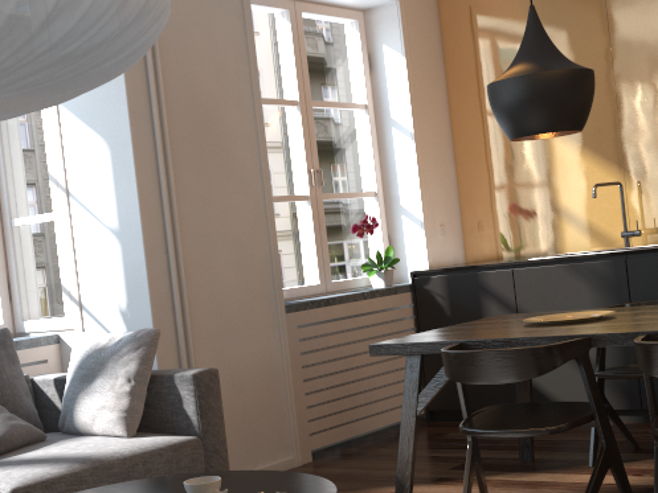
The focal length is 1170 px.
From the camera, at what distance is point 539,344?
13.6ft

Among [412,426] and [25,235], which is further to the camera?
[25,235]

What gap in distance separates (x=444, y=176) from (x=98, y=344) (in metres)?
3.22

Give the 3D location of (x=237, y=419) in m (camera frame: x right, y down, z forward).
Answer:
(-0.43, 0.82, 5.52)

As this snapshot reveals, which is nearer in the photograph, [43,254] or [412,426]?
[412,426]

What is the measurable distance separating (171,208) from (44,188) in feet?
176

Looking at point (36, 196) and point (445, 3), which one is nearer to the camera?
point (445, 3)

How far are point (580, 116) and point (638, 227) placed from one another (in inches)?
93.3

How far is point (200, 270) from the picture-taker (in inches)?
213

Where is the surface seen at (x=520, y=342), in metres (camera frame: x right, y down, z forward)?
(0.67, 0.34, 4.19)

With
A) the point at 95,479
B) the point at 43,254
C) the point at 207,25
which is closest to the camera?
the point at 95,479

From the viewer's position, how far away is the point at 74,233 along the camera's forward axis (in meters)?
5.38

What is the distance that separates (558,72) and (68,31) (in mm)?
2709

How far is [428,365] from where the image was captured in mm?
6821

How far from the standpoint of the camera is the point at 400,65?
7074 millimetres

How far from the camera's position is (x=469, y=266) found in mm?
6626

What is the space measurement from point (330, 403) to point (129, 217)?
162 centimetres

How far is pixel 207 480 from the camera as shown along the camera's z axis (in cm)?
283

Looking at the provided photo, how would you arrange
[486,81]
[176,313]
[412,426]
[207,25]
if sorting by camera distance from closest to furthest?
[412,426] < [176,313] < [207,25] < [486,81]

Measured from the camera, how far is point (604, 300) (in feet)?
20.3

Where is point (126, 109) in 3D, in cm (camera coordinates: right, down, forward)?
(-89, -61, 513)

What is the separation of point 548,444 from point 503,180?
2.01 meters

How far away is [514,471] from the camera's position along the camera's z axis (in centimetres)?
522
